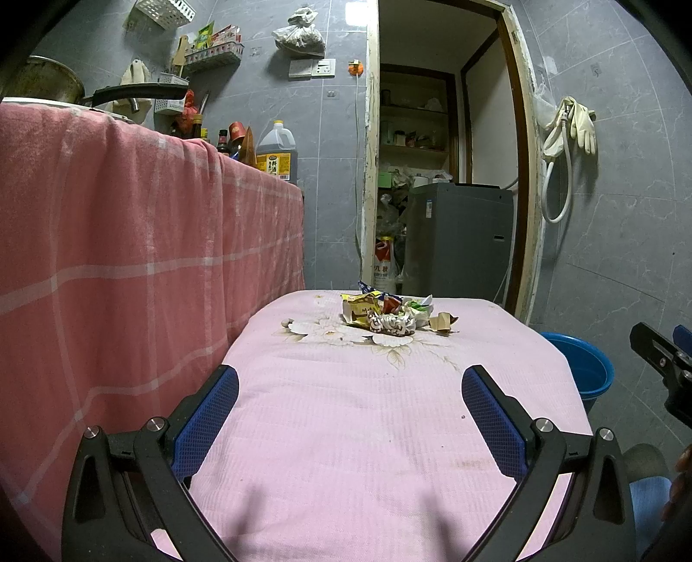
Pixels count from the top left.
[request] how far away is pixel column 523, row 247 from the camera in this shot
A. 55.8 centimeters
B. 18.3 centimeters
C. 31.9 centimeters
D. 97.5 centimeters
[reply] D
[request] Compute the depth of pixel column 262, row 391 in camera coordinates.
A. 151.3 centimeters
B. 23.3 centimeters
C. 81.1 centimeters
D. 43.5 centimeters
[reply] B
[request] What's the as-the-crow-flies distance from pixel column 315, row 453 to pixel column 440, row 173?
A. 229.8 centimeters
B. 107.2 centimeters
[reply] A
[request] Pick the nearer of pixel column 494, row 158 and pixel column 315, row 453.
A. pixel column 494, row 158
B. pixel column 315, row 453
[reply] B
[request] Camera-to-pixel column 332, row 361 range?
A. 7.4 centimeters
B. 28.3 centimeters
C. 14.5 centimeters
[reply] B
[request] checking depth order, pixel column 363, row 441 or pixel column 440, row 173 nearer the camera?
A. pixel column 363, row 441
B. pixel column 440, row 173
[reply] A
